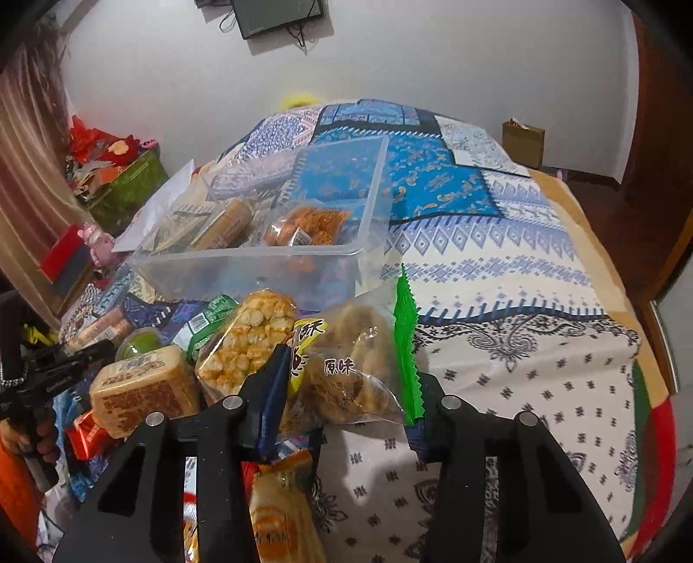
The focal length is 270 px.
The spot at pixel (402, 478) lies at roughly 4.4 in from the camera.
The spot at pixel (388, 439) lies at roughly 5.1 in from the camera.
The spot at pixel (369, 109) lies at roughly 17.9 in from the camera.
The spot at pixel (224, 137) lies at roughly 50.0 in from the camera.
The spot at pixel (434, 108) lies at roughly 41.8 in from the camera.
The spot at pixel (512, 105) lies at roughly 36.7 in from the camera.
